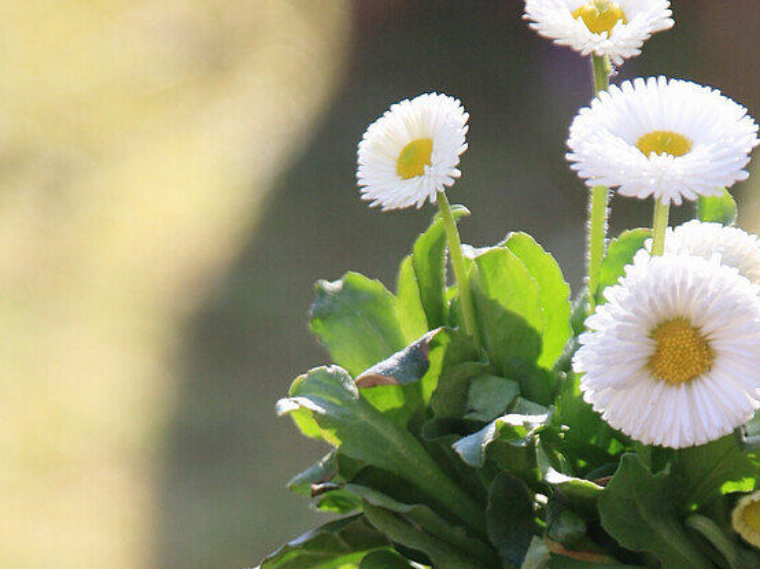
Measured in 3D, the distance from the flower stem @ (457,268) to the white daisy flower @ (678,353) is 6.4 cm.
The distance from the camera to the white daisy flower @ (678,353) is 38.0 cm.
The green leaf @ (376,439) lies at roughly 43.1 cm from the camera.
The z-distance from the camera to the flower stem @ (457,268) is 42.5 cm.
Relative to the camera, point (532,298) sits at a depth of 43.9 cm.
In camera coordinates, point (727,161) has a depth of 39.3 cm.
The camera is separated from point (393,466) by 43.2 cm.
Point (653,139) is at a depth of 40.4 cm.
